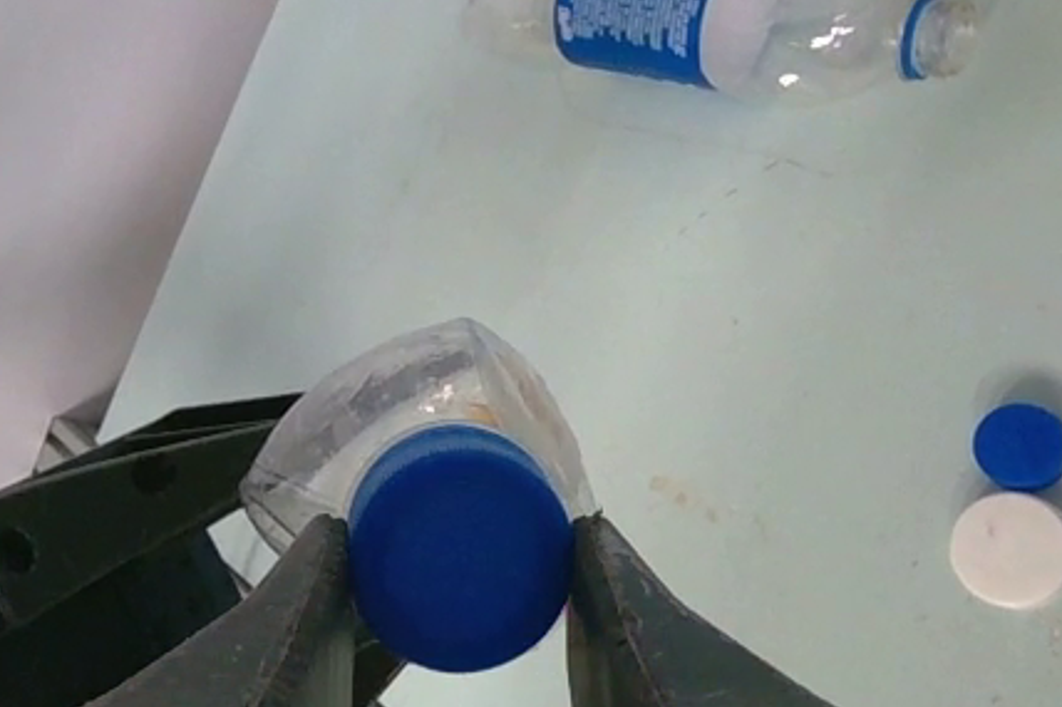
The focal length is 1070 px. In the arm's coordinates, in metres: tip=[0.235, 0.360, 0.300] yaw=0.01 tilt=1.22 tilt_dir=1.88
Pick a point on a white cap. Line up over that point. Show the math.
White cap: pixel (1011, 539)
Going straight down, the gripper lands at: (462, 543)
Error right in the image ≈ 0.011 m
Error up in the image ≈ 0.023 m
Image right, in the arm's axes = (cos(yaw), sin(yaw)) = (cos(0.01), sin(0.01)) = (1.000, 0.010)
Image up, in the arm's axes = (-sin(yaw), cos(yaw)) = (-0.010, 1.000)
Move = error right * image right + error up * image up = 0.011 * (1.000, 0.010) + 0.023 * (-0.010, 1.000) = (0.011, 0.023) m
Goal = tip + move = (0.235, 0.360) + (0.011, 0.023) = (0.246, 0.383) m
Distance to move = sqrt(0.011^2 + 0.023^2) = 0.025 m
Lined up before the move (within 0.02 m)? 0.025 >= 0.02, so no
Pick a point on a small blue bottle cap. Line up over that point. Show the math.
Small blue bottle cap: pixel (1026, 440)
Going straight down, the gripper lands at: (462, 543)
Error right in the image ≈ 0.020 m
Error up in the image ≈ 0.056 m
Image right, in the arm's axes = (cos(yaw), sin(yaw)) = (cos(0.01), sin(0.01)) = (1.000, 0.010)
Image up, in the arm's axes = (-sin(yaw), cos(yaw)) = (-0.010, 1.000)
Move = error right * image right + error up * image up = 0.020 * (1.000, 0.010) + 0.056 * (-0.010, 1.000) = (0.019, 0.056) m
Goal = tip + move = (0.235, 0.360) + (0.019, 0.056) = (0.254, 0.416) m
Distance to move = sqrt(0.019^2 + 0.056^2) = 0.059 m
Lined up before the move (within 0.02 m)? 0.059 >= 0.02, so no
